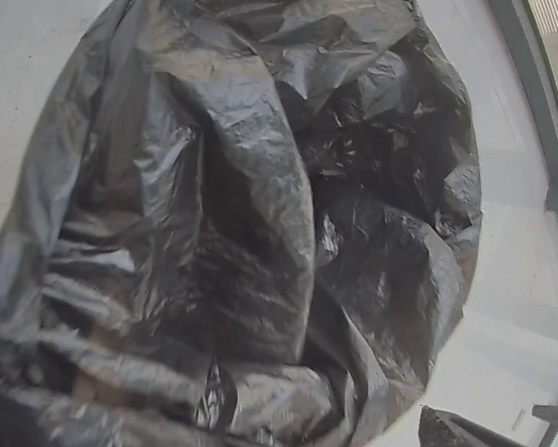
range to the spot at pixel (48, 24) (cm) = 26
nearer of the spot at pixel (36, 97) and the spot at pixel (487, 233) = spot at pixel (36, 97)
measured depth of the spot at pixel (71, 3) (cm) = 26
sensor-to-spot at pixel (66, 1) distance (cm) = 26
